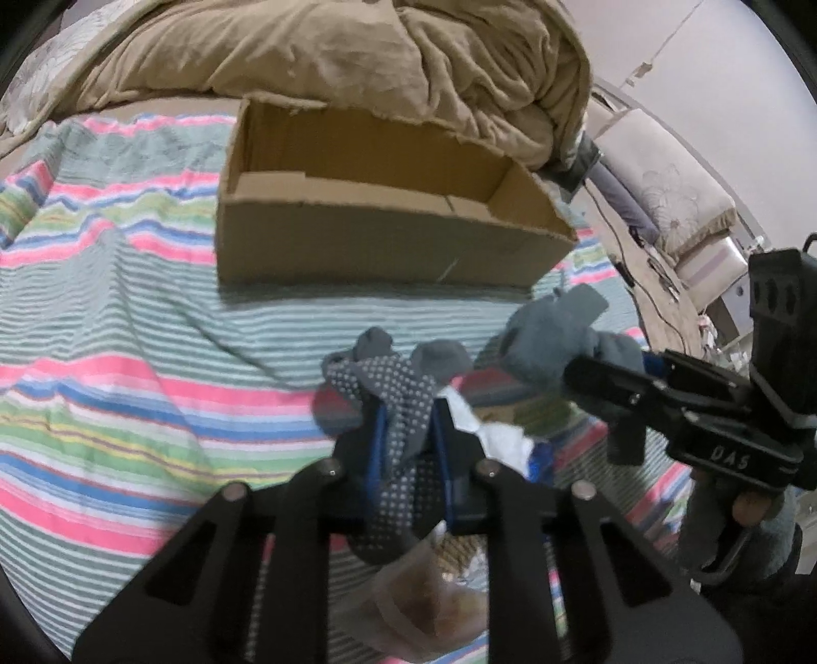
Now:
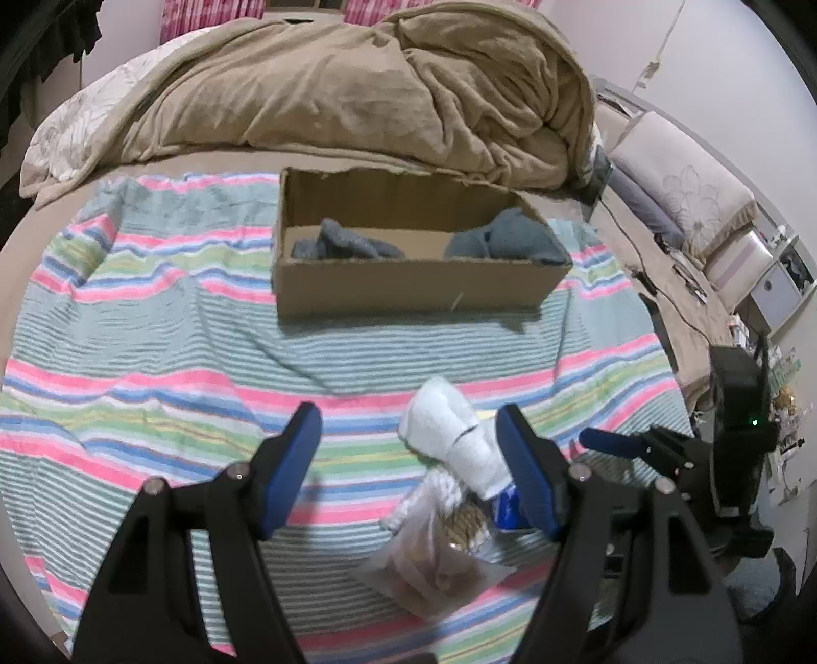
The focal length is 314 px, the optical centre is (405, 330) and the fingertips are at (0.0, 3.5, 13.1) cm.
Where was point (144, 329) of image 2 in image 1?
[61, 299]
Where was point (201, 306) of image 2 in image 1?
[122, 266]
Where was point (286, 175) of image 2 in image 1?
[247, 106]
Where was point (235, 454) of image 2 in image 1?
[160, 473]
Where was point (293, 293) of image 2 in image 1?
[239, 246]
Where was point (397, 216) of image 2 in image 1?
[376, 171]
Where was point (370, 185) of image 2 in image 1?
[349, 127]
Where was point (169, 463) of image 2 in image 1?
[75, 488]
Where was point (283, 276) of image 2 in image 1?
[227, 220]
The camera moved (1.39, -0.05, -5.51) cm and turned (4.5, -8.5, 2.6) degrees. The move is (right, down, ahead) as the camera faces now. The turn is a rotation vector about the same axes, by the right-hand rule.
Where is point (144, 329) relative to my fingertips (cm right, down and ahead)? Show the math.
Same point in image 1: (61, 299)
Lens distortion: too large to triangulate
Depth by eye ≈ 18.4 cm
Right of the camera ≈ -20.8 cm
Down from the camera ≈ -0.1 cm
Offset = (right, down, depth) − fingertips = (-20.8, -0.1, 18.4) − (0.0, 3.5, 13.1) = (-20.8, -3.6, 5.3) cm
Between the fingers? no
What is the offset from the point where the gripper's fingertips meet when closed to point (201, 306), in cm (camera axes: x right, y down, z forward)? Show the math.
Same point in image 1: (122, 266)
Lens distortion: too large to triangulate
Depth by eye ≈ 18.9 cm
Right of the camera ≈ -14.6 cm
Down from the camera ≈ -1.7 cm
Offset = (right, down, depth) − fingertips = (-14.6, -1.7, 18.9) − (0.0, 3.5, 13.1) = (-14.6, -5.2, 5.8) cm
Between the fingers? no
